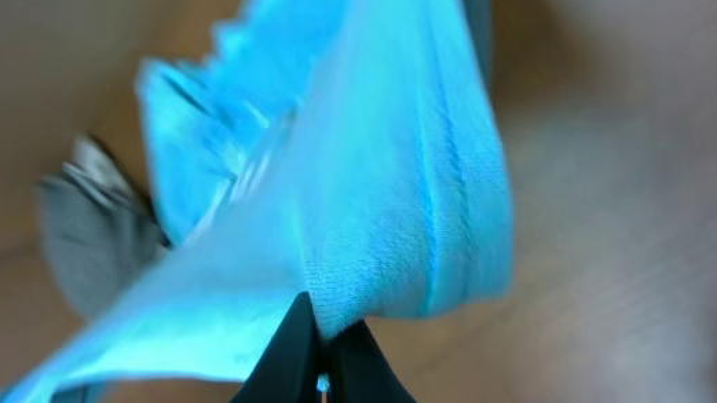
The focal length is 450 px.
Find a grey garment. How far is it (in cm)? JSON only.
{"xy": [103, 240], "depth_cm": 71.8}
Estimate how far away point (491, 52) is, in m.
0.397
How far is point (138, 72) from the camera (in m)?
0.706
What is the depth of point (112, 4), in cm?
55.7
